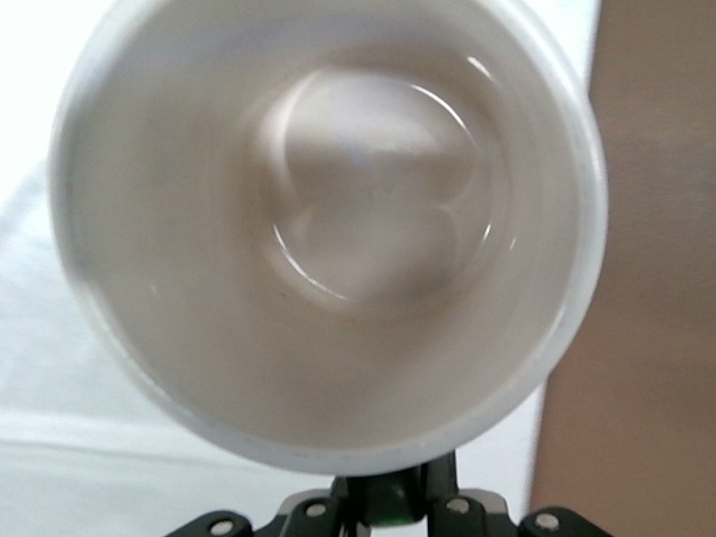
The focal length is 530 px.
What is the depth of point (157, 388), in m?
0.115
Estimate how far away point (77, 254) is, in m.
0.107
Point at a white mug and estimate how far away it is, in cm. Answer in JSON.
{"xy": [328, 190], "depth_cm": 17.7}
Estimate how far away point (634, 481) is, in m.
0.312
